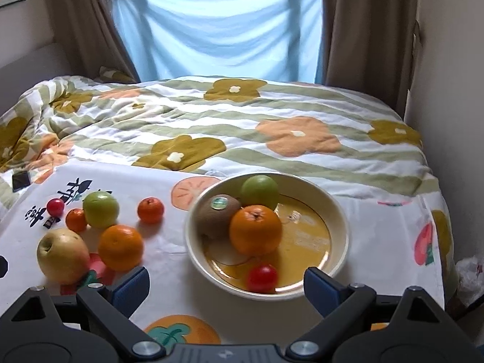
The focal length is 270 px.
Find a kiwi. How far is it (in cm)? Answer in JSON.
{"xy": [213, 217], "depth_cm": 31.9}
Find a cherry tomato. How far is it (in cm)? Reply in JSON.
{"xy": [261, 280], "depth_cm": 26.3}
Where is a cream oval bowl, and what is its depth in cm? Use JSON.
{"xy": [292, 186], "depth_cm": 37.4}
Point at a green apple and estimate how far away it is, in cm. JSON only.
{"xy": [99, 205], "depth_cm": 34.4}
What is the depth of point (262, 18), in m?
1.25
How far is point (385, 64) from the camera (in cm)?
108.2
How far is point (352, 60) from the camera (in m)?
1.13
